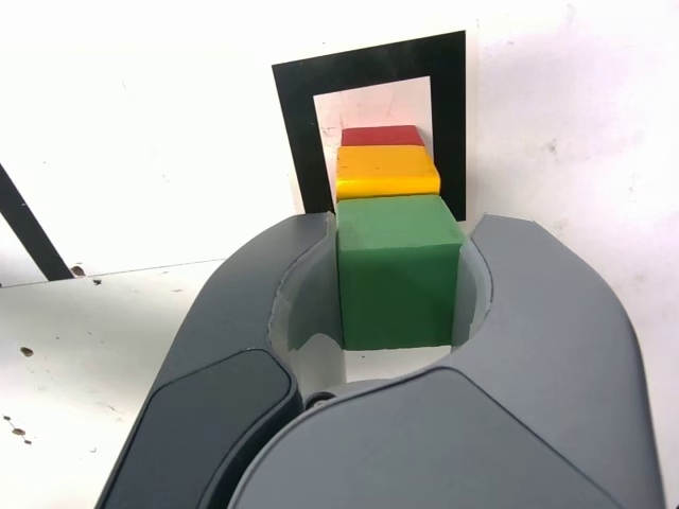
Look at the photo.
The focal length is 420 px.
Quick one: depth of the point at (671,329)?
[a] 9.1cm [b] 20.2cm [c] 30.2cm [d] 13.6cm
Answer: [c]
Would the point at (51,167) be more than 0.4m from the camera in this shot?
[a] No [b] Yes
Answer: [a]
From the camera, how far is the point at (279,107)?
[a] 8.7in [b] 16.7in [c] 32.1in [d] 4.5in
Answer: [a]
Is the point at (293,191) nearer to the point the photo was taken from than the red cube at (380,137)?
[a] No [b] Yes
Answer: [a]
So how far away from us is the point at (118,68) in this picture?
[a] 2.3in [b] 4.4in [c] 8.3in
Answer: [c]
